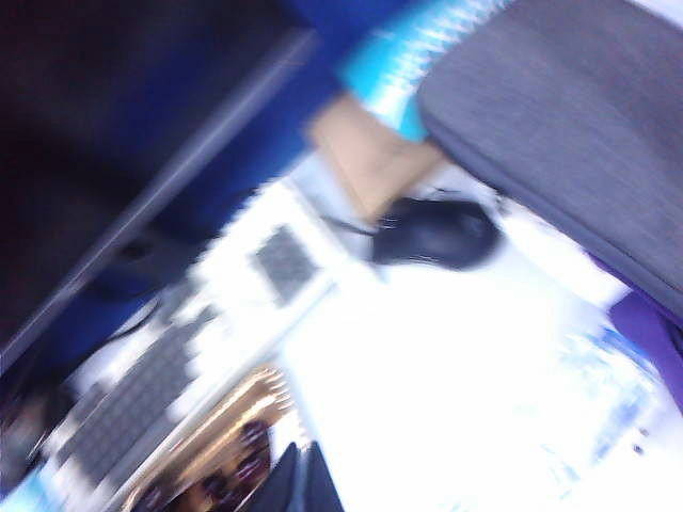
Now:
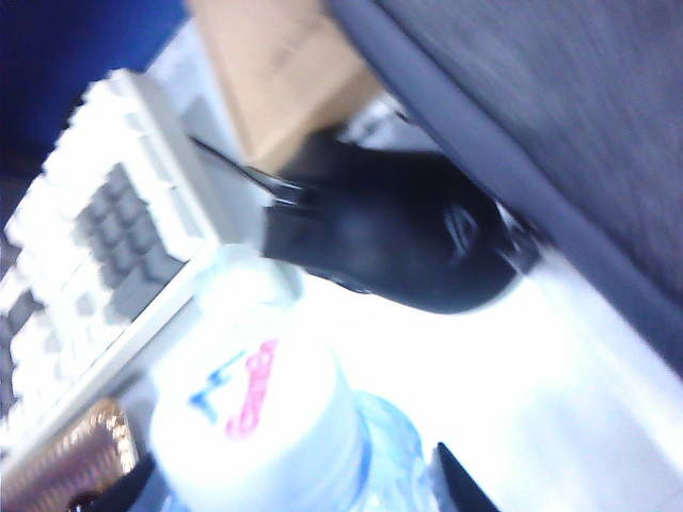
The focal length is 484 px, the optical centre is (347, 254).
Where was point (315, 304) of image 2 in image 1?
[396, 282]
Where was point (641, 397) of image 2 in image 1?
[552, 266]
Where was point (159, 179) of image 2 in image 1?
[313, 227]
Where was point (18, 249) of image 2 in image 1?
[205, 282]
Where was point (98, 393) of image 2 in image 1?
[256, 362]
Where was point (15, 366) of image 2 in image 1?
[194, 357]
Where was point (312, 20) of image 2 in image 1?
[396, 151]
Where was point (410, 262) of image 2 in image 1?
[454, 244]
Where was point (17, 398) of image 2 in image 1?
[193, 379]
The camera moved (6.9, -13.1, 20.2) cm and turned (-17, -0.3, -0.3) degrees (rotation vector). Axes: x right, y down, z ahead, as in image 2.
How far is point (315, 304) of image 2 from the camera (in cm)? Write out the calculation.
Match in image 1: (396, 282)
Lens distortion: small
Corrected for the turn = (396, 282) rotated by (17, 0.3, 0.3) degrees = (400, 136)
Parallax in y = 136 − 304 = -168 px
Pixels from centre = 136 − 254 = -118 px
Depth = (focal length × move down − pixels from centre × move ahead) ÷ parallax = (484 × (-13.1) − (-118) × 20.2) ÷ (-168) = (-6340.4 − (-2383.6)) ÷ (-168) = -3956.8 ÷ (-168) = 23.6 cm
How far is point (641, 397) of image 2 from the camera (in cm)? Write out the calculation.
Match in image 1: (552, 266)
Lens distortion: small
Corrected for the turn = (552, 266) rotated by (17, 0.3, 0.3) degrees = (563, 120)
Parallax in y = 120 − 397 = -277 px
Pixels from centre = 120 − 254 = -134 px
Depth = (focal length × move down − pixels from centre × move ahead) ÷ parallax = (484 × (-13.1) − (-134) × 20.2) ÷ (-277) = (-6340.4 − (-2706.8)) ÷ (-277) = -3633.6 ÷ (-277) = 13.1 cm
